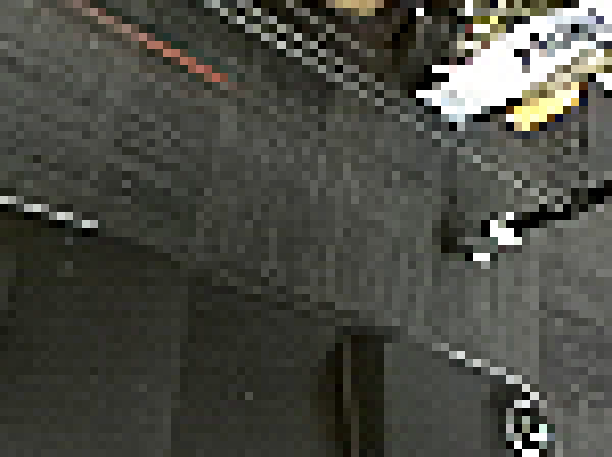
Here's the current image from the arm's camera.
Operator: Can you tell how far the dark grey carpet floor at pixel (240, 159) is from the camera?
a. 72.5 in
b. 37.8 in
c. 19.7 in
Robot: b. 37.8 in
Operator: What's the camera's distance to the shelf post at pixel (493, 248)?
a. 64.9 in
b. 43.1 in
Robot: b. 43.1 in
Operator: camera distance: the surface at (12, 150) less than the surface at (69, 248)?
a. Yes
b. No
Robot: b. No
